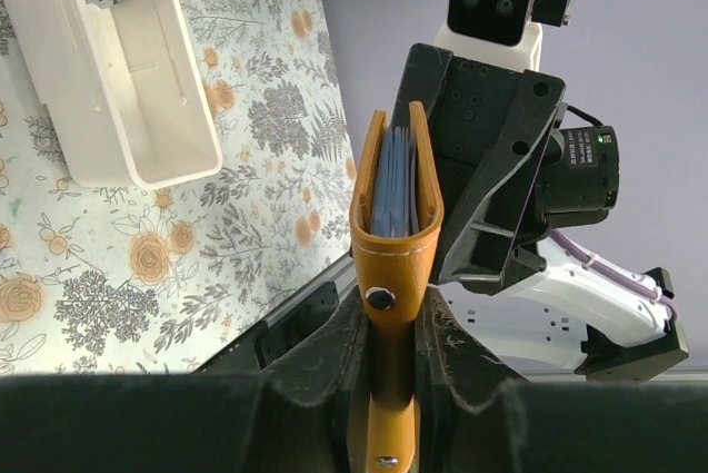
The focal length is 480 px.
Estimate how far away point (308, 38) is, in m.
0.714
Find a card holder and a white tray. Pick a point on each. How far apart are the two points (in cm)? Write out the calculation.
Card holder: at (391, 259), depth ≈ 10.1 cm
White tray: at (133, 100), depth ≈ 38.2 cm
Gap across the image ≈ 24.3 cm
Depth gap = 38.2 - 10.1 = 28.1 cm
Distance = √(gap across the image² + depth gap²) = √(24.3² + 28.1²) = 37.1 cm
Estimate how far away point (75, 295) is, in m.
0.324
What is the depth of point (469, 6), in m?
0.241
